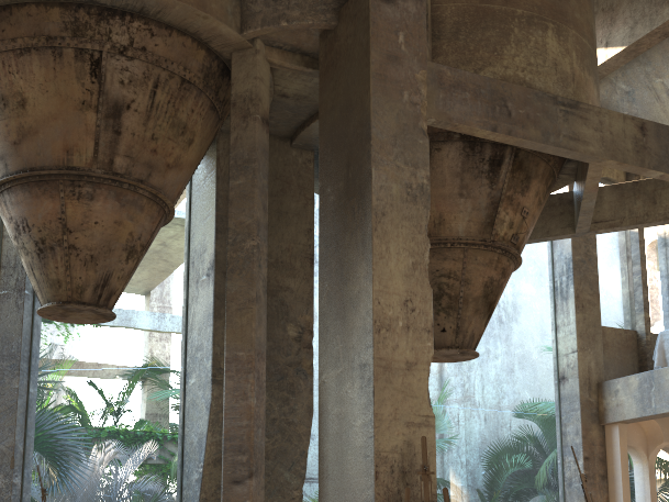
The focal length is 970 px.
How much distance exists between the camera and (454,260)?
1189cm

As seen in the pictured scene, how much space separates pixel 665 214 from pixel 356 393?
691cm

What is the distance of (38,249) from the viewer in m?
9.98

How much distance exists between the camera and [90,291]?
10.0 m

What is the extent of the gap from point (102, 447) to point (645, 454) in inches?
1225

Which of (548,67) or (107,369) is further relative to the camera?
(107,369)

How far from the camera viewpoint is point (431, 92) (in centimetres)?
1059

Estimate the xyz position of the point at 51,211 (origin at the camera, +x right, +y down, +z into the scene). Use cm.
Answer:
(-287, -39, 987)

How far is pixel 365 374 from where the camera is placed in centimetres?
841

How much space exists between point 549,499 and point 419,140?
164ft

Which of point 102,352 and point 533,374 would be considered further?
point 533,374

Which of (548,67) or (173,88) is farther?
(548,67)

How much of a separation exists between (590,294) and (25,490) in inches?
1096

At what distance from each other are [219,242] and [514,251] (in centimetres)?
368

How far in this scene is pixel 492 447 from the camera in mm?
55519

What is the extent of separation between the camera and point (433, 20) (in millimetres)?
11523

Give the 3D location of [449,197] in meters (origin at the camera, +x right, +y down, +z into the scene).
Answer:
(1.39, -0.64, 11.78)

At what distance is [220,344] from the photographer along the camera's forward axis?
37.7ft

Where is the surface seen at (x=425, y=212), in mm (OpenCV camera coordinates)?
(841, -346, 9016)

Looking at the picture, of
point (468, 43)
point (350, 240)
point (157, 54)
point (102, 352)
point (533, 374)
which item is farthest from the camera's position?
point (533, 374)

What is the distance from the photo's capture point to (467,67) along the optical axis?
37.1 feet

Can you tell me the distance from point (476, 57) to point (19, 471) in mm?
7528

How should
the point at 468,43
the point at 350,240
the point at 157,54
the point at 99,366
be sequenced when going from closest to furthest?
1. the point at 350,240
2. the point at 157,54
3. the point at 468,43
4. the point at 99,366
